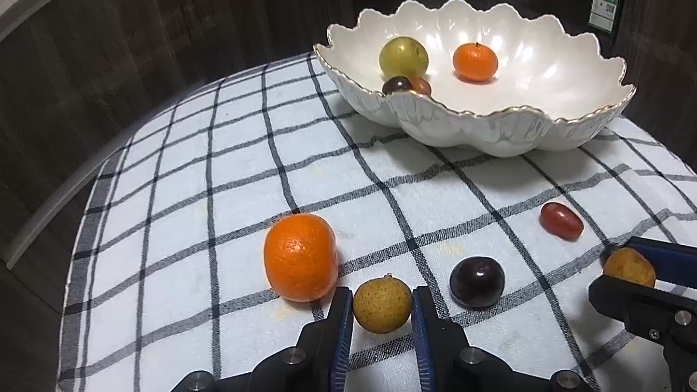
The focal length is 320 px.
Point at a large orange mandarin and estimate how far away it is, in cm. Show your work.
Position in the image: (300, 245)
Opposite edges: (295, 214), (305, 301)
Size in the image = sqrt((305 - 295)^2 + (301 - 214)^2) = 88 px
Physical size: about 4.3 cm
Distance = focal length * physical size / size in the image = 320 * 4.3 / 88 = 15.6 cm
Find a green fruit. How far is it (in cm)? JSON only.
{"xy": [404, 55], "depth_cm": 27.3}
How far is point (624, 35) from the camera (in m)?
0.340
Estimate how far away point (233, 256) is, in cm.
18.7
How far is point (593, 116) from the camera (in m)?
0.156
